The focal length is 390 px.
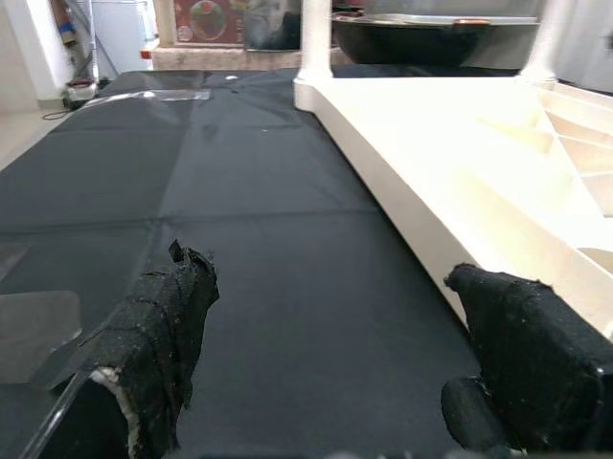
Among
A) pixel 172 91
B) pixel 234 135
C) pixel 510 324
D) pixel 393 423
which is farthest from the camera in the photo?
pixel 172 91

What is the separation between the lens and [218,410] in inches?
6.01

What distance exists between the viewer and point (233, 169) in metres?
0.346

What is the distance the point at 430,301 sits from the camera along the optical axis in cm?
20.9

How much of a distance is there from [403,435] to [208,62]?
1.057m

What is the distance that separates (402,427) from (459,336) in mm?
61

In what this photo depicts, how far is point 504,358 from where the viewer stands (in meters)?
0.081

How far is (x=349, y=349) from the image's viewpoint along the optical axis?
180 millimetres

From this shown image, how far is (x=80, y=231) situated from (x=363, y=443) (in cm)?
21.9

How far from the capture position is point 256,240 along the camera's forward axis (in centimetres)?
25.3

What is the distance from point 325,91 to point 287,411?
1.326 ft

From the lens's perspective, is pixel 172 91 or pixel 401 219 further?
pixel 172 91

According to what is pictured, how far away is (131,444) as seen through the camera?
6.3cm

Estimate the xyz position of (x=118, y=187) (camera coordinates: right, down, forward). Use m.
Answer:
(-0.154, -0.032, 0.311)

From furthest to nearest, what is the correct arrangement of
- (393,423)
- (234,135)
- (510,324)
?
(234,135), (393,423), (510,324)

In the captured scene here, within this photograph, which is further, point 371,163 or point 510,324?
point 371,163

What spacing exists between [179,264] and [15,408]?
0.120m

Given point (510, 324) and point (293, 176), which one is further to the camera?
point (293, 176)

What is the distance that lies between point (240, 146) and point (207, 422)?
28.9 centimetres

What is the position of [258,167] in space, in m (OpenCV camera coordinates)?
(-0.047, -0.053, 0.348)

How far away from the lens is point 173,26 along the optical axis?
3.245 ft

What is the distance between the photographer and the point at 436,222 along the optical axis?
21.3cm

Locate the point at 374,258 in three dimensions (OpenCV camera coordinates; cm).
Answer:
(3.9, 1.9, 23.8)
